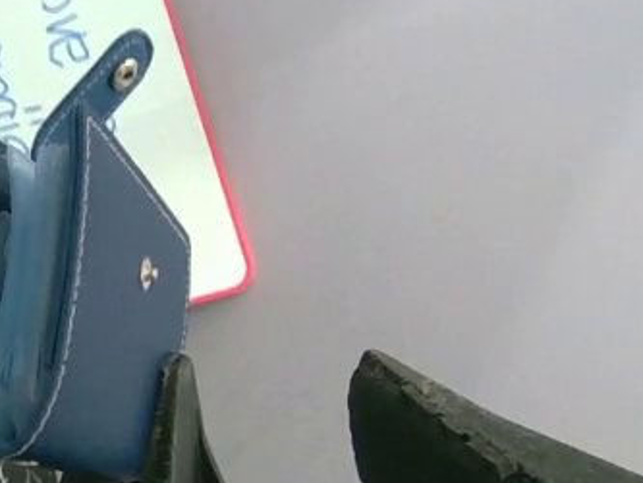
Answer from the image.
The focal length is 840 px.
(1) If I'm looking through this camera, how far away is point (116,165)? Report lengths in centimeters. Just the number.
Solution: 18.2
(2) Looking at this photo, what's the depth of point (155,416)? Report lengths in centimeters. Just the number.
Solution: 22.6
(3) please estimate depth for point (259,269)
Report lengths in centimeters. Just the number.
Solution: 81.6
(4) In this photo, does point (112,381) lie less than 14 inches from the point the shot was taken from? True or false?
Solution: true
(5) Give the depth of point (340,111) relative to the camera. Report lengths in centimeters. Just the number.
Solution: 80.7
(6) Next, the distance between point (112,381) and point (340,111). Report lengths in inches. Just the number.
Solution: 25.2
